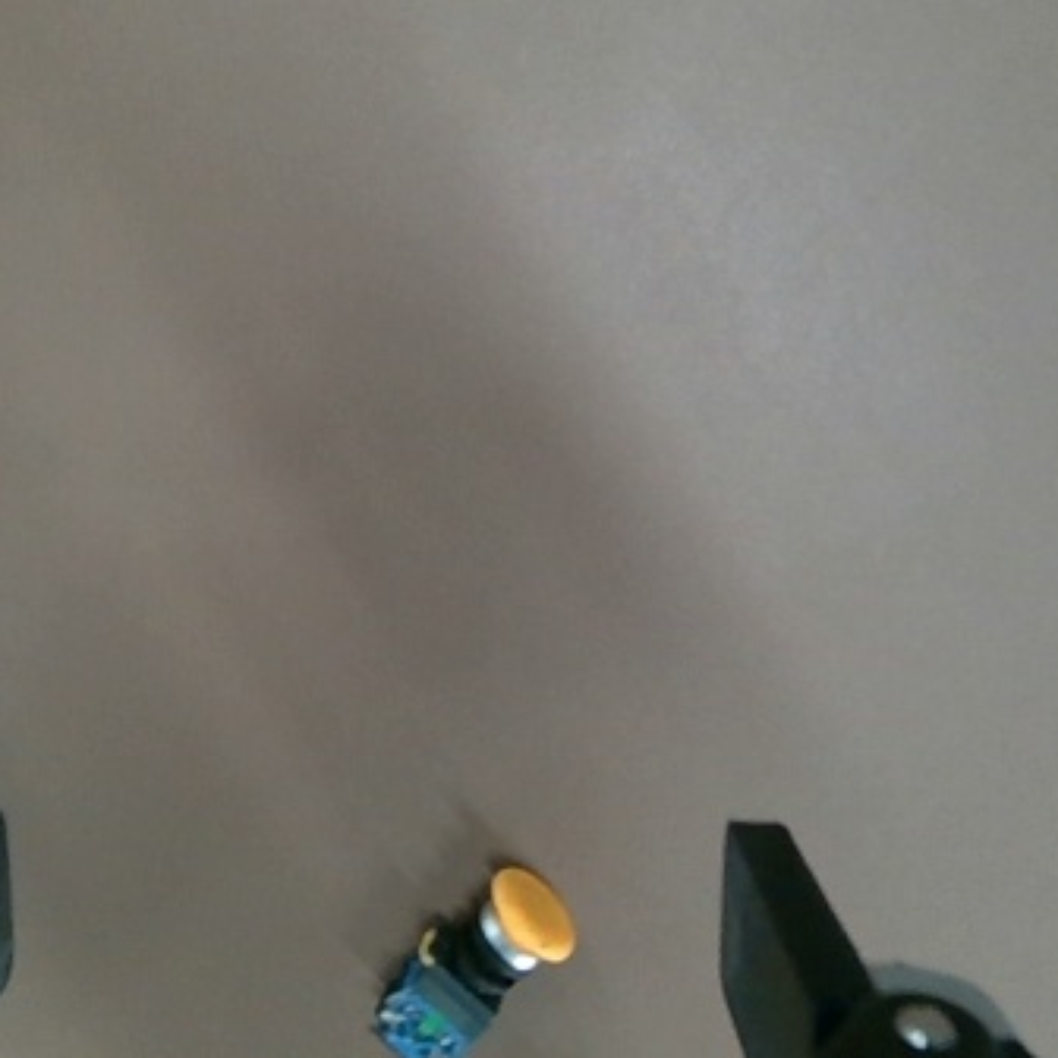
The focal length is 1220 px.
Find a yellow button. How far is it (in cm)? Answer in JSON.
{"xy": [486, 958], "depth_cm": 45.4}
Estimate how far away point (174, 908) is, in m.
0.495
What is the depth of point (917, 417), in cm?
43.7
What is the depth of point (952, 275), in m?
0.431
